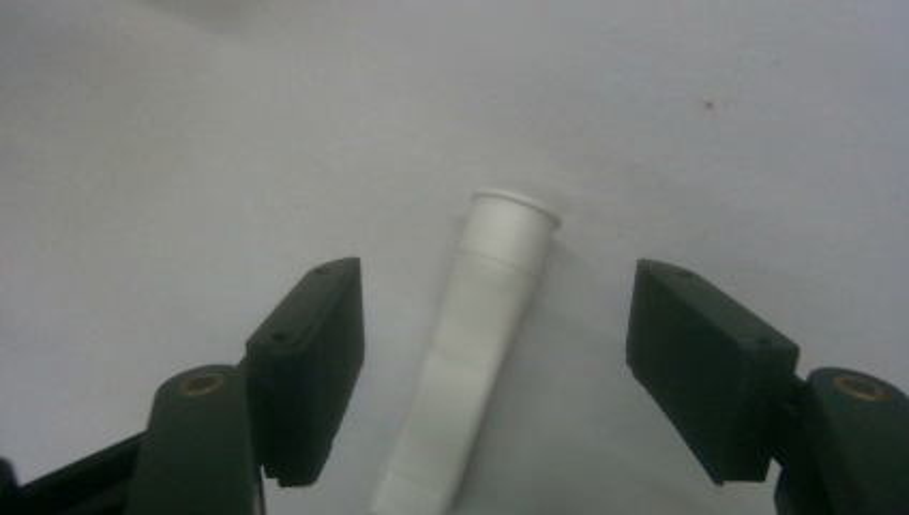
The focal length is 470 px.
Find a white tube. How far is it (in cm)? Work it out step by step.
Location: (513, 224)
Endpoints: (431, 348), (498, 370)
Span in pixels = √((498 − 431)² + (370 − 348)²) = 71 px
True span ≈ 1.9 cm
Distance from the camera = focal length × true span / span in pixels = 470 × 1.9 / 71 = 12.6 cm
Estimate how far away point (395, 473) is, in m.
0.121
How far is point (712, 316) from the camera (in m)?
0.075
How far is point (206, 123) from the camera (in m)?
0.173
